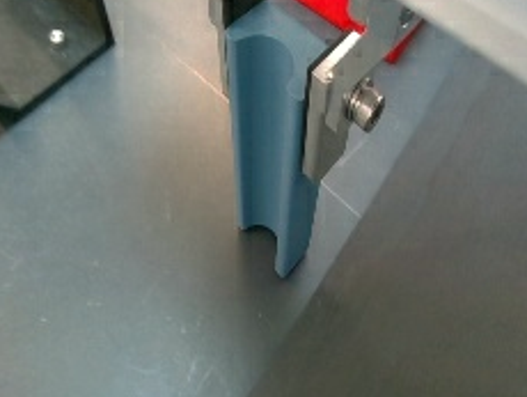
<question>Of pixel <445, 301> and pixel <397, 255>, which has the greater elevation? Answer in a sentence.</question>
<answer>It's pixel <445, 301>.</answer>
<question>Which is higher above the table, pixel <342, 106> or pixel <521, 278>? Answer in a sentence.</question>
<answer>Pixel <342, 106> is higher.</answer>
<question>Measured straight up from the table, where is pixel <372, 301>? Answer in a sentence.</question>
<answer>It's 3.7cm up.</answer>
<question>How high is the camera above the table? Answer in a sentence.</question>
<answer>The camera is at 18.8cm.</answer>
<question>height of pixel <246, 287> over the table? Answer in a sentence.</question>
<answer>Its height is 0.0cm.</answer>
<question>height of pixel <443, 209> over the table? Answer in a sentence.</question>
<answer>It's 4.5cm up.</answer>
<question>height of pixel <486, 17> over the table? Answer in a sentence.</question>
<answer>Its height is 14.9cm.</answer>
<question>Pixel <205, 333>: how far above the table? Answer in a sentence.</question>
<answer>It's 0.0cm up.</answer>
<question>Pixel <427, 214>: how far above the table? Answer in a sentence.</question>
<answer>Its height is 4.0cm.</answer>
